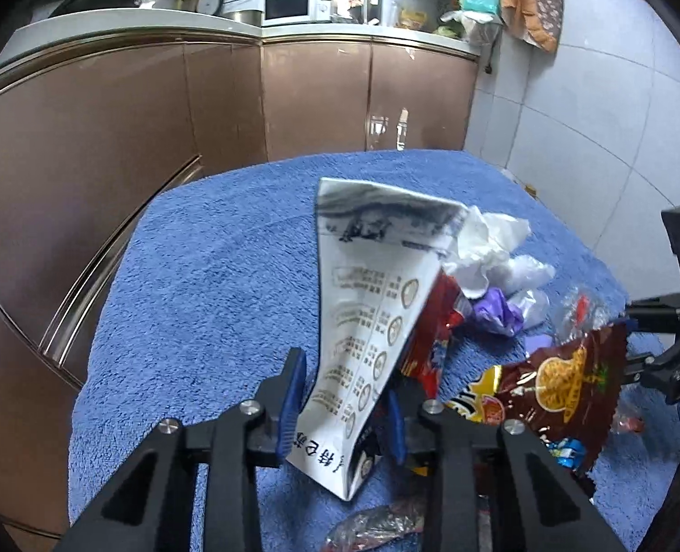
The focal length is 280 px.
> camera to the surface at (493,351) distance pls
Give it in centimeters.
17.0 centimeters
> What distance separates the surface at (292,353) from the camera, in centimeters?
10.8 centimeters
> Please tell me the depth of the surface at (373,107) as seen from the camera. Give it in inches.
39.5 inches
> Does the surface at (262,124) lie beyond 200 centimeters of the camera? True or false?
False
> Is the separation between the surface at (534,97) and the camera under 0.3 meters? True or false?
False
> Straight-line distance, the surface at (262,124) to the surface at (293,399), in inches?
47.5 inches
